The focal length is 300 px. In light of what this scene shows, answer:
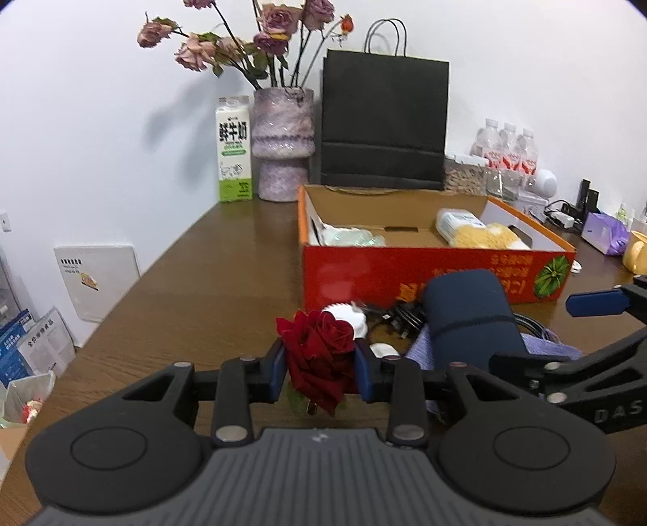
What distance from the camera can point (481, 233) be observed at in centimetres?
34.2

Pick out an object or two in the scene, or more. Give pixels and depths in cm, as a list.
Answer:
- brown table [202,283]: 32.9 cm

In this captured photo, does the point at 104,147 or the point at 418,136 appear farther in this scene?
the point at 104,147

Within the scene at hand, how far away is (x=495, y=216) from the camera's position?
438mm

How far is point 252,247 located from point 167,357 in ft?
0.73

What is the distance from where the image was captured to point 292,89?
499 millimetres

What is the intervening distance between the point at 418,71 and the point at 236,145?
40.3 centimetres

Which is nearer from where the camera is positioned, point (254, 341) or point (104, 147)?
point (254, 341)

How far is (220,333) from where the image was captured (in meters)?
0.26

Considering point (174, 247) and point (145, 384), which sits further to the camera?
point (174, 247)

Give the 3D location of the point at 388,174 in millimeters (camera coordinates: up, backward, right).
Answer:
(195, -583, 137)

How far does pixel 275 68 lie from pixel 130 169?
0.51 m

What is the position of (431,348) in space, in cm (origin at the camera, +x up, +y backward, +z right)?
(-5.7, -20.5, 8.0)

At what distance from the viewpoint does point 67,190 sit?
708 millimetres

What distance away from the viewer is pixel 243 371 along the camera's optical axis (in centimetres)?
9.4

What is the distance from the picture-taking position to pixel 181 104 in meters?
0.61

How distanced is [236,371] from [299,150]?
542mm

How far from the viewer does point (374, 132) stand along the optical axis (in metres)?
0.55
